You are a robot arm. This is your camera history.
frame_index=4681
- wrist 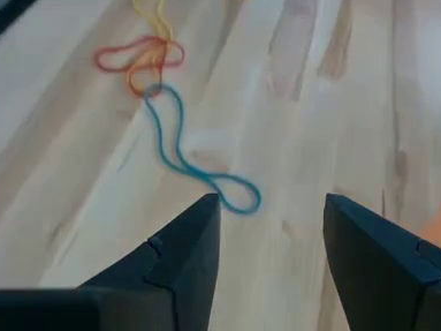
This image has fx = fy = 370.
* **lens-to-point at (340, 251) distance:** 9.3 centimetres.
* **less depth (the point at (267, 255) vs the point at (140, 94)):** The point at (267, 255).
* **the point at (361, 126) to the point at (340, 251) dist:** 28.5 centimetres.
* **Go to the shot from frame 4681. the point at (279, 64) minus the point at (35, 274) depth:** 13.6 centimetres.
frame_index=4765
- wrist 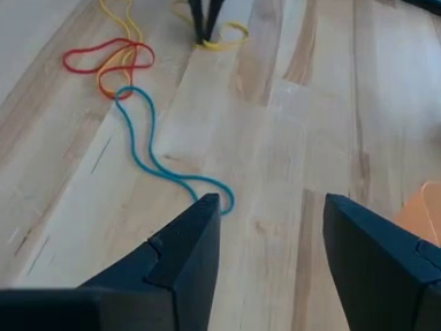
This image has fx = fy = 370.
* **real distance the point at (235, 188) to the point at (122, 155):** 9.2 centimetres.
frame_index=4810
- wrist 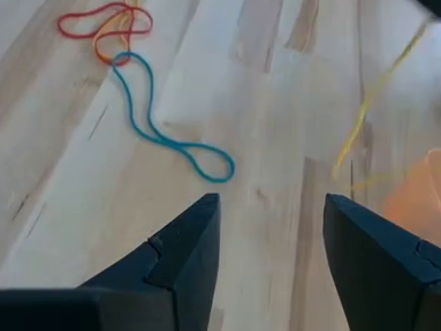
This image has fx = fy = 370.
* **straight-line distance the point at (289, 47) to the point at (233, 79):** 8.4 centimetres.
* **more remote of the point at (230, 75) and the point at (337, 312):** The point at (230, 75).
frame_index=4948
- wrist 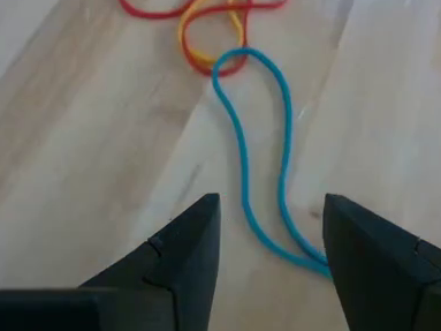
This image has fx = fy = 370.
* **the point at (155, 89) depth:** 15.2 centimetres.
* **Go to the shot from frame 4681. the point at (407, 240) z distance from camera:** 7.5 centimetres.
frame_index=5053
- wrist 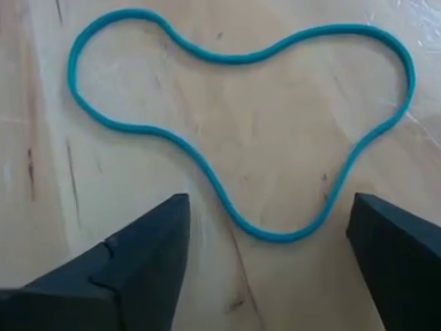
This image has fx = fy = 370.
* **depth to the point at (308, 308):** 9.4 centimetres.
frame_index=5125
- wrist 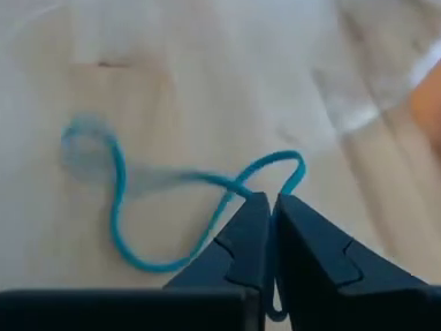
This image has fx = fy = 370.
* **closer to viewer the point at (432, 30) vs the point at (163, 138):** The point at (163, 138).
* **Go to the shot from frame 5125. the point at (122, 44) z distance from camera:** 17.6 centimetres.
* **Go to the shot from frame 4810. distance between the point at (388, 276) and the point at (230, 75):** 29.0 centimetres.
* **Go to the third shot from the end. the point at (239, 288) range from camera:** 12.6 centimetres.
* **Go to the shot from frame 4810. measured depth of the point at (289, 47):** 38.1 centimetres.
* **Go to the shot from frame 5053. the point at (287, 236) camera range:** 9.8 centimetres.
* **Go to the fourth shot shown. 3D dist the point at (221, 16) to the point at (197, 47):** 2.1 centimetres.
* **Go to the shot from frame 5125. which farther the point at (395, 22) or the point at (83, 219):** The point at (395, 22).
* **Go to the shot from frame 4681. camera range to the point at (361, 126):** 35.1 centimetres.
